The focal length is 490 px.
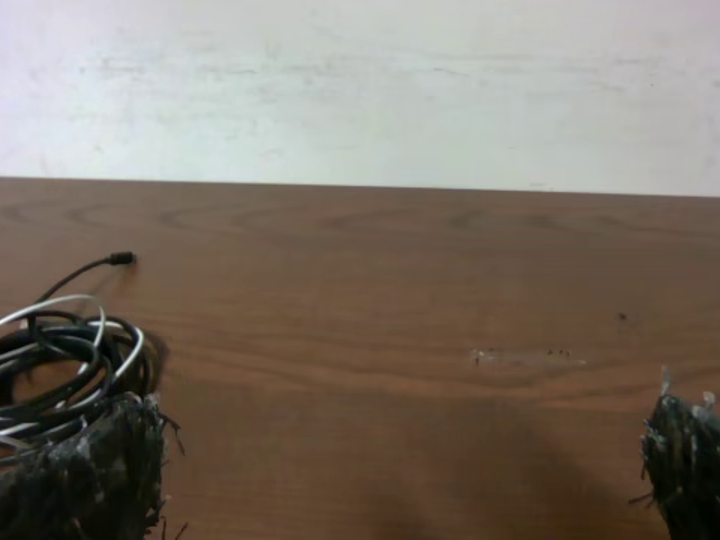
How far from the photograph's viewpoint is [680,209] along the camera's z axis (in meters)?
0.520

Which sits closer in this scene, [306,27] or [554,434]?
[554,434]

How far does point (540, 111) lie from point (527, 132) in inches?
1.03

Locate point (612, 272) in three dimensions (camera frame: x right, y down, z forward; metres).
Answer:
(0.230, 0.002, 0.427)

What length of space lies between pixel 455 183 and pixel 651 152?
0.731ft

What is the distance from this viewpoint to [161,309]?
41.4 cm

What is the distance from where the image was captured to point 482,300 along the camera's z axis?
1.321ft

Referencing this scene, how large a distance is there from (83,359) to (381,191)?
0.366 metres

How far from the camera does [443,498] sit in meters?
0.256

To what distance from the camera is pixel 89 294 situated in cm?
43.8

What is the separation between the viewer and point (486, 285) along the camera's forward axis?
419 mm

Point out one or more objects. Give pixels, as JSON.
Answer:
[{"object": "cables", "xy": [38, 360]}]

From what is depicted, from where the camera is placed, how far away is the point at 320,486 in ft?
0.877

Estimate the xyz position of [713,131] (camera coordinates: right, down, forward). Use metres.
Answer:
(0.386, -0.152, 0.501)

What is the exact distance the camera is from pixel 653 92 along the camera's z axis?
49.3 cm

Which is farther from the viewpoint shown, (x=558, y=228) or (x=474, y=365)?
(x=558, y=228)

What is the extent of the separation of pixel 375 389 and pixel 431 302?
4.19 inches

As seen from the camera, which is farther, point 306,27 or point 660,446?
point 306,27
